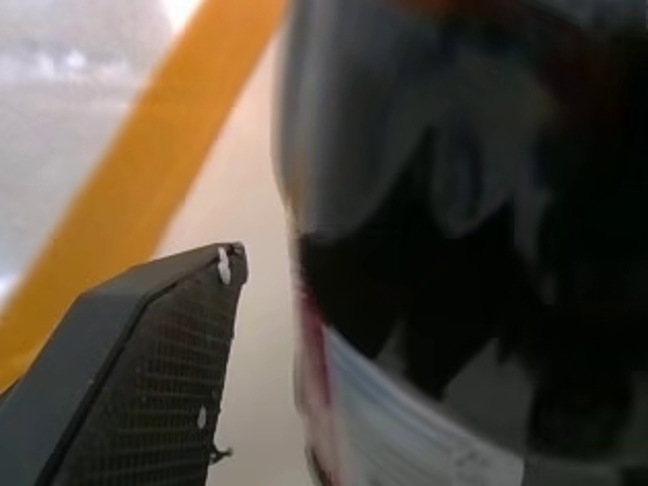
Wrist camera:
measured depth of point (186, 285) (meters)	0.086
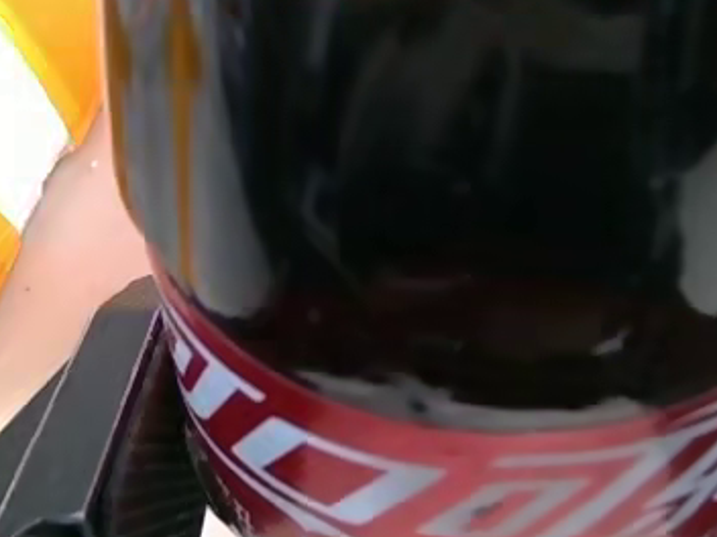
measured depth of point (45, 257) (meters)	0.202
